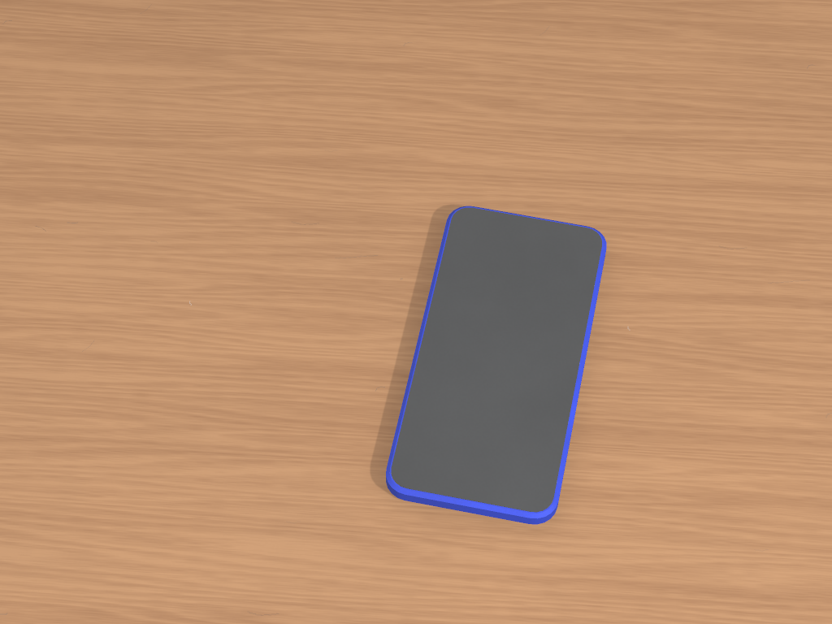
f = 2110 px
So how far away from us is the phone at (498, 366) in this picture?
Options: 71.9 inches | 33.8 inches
33.8 inches
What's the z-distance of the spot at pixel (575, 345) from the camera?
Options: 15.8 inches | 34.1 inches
34.1 inches
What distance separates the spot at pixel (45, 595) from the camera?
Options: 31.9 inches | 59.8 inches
31.9 inches
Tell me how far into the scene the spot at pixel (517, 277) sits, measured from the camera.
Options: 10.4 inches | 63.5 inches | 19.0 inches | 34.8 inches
34.8 inches
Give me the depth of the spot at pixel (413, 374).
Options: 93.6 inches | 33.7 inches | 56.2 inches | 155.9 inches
33.7 inches
